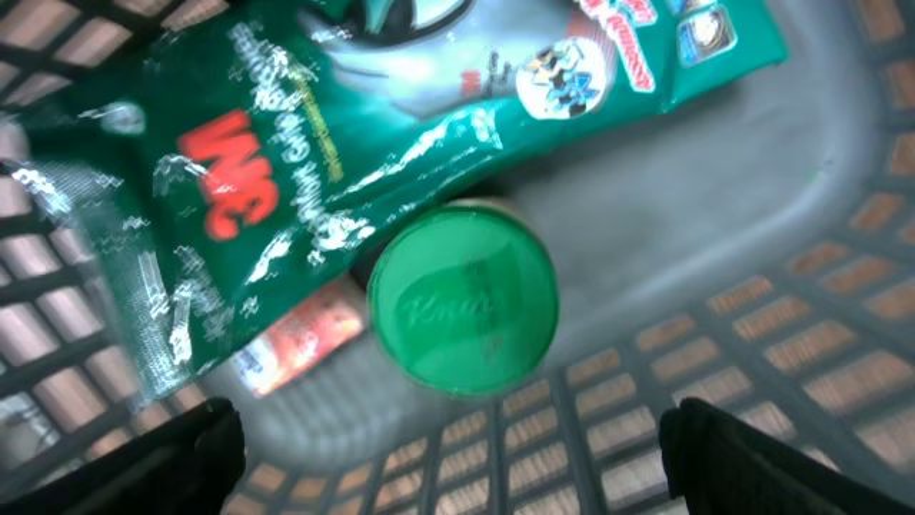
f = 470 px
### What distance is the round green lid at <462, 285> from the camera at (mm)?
158

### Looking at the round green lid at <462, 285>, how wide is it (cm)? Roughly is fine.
7

